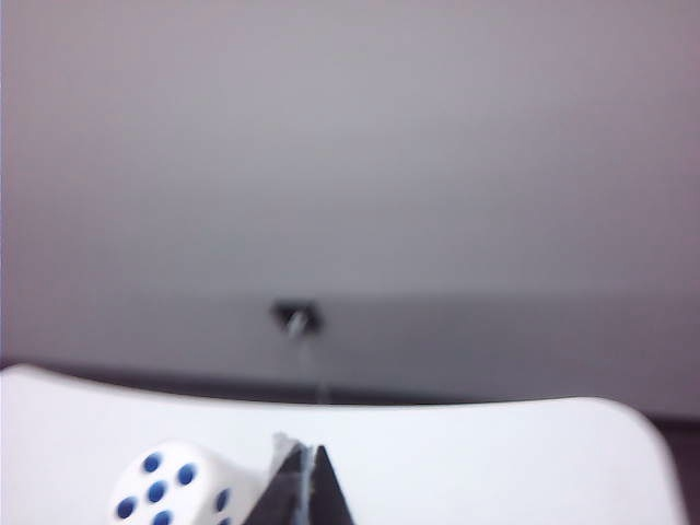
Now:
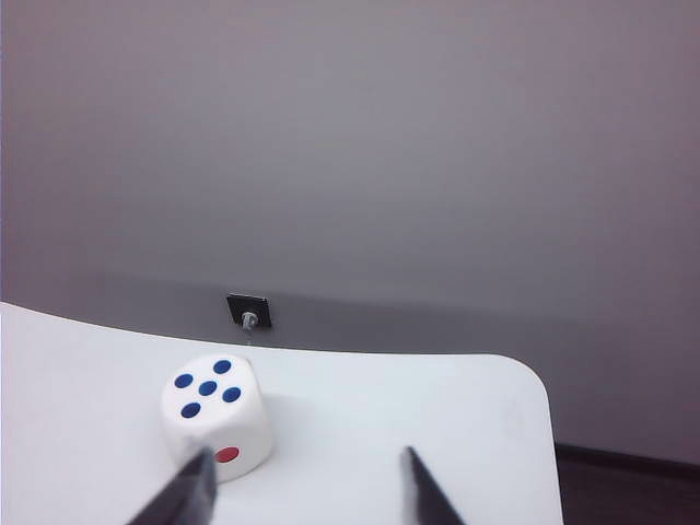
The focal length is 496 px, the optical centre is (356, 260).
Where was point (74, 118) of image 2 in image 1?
[75, 156]
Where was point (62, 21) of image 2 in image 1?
[34, 56]
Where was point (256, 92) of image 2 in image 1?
[253, 97]
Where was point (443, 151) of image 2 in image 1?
[483, 130]
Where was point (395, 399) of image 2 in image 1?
[457, 473]
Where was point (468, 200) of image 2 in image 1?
[523, 182]
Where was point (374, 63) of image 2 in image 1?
[382, 40]
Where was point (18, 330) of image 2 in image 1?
[41, 411]
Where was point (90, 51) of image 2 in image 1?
[70, 84]
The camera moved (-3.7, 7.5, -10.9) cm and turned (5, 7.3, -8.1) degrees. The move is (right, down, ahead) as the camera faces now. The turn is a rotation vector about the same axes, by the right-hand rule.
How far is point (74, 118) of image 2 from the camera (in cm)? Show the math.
Same point in image 1: (75, 156)
Lens distortion: small
Without the rotation = (75, 156) rotated by (-5, -7.3, 8.1) degrees = (7, 148)
Shift in x = 7 - 74 = -67 px
Pixels from centre = 7 - 356 = -349 px
Depth = (focal length × move right - pixels from centre × move ahead) / shift = (496 × (-3.7) - (-349) × (-10.9)) / (-67) = (-1835.2 - 3804.1) / (-67) = -5639.3 / (-67) = 84.2 cm
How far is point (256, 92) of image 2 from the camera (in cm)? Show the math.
Same point in image 1: (253, 97)
Lens distortion: small
Without the rotation = (253, 97) rotated by (-5, -7.3, 8.1) degrees = (210, 122)
Shift in x = 210 - 256 = -46 px
Pixels from centre = 210 - 356 = -146 px
Depth = (focal length × move right - pixels from centre × move ahead) / shift = (496 × (-3.7) - (-146) × (-10.9)) / (-46) = (-1835.2 - 1591.4) / (-46) = -3426.6 / (-46) = 74.5 cm
